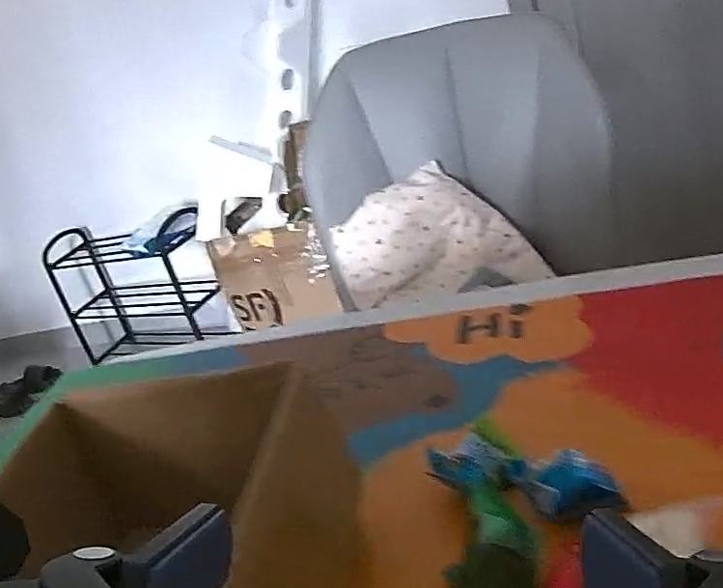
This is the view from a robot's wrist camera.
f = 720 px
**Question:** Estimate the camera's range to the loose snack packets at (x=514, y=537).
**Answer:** Around 10.8 inches

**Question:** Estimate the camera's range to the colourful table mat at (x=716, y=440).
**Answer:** Around 13.3 inches

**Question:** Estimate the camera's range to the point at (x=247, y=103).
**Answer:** Around 80.8 inches

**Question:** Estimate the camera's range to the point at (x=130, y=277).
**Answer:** Around 97.6 inches

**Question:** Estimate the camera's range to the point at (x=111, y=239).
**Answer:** Around 95.0 inches

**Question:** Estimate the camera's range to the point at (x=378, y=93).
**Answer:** Around 42.4 inches

